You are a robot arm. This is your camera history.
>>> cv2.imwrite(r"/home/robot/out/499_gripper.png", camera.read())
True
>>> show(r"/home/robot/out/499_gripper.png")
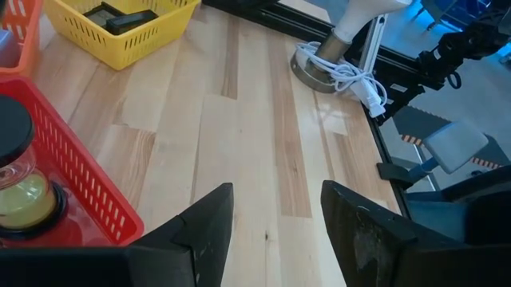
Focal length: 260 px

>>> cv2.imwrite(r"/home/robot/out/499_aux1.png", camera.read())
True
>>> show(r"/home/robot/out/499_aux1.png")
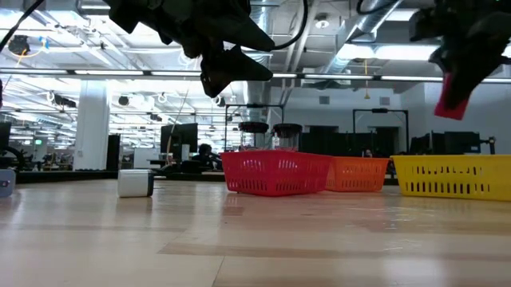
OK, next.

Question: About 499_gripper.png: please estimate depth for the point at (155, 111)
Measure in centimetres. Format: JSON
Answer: {"value_cm": 28.5}

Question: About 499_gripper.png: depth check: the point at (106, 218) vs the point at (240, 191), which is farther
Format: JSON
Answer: {"value": "point at (240, 191)"}

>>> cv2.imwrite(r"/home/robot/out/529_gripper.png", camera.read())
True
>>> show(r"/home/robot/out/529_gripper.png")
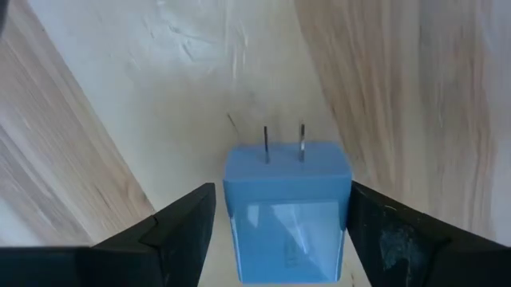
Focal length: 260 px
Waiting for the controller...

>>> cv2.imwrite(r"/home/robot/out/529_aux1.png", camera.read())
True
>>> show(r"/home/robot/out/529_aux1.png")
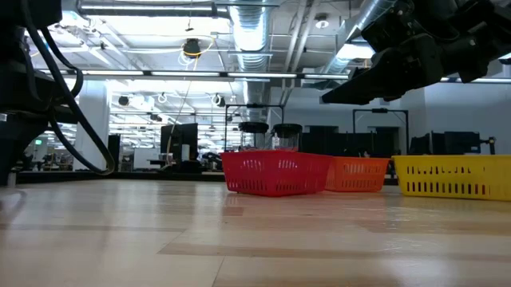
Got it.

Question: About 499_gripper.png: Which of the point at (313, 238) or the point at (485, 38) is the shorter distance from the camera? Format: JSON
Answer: {"value": "point at (313, 238)"}

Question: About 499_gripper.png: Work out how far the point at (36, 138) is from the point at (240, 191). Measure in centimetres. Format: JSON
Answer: {"value_cm": 18.5}

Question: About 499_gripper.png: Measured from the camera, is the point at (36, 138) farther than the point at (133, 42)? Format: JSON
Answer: {"value": false}

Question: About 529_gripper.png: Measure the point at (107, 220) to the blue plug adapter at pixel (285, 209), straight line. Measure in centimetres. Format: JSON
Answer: {"value_cm": 9.8}

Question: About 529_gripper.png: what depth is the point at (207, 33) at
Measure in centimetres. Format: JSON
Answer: {"value_cm": 9.4}

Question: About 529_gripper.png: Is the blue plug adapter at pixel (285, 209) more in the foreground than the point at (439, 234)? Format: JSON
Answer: {"value": false}

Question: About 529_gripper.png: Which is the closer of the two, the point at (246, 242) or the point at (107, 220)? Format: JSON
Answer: {"value": "point at (246, 242)"}

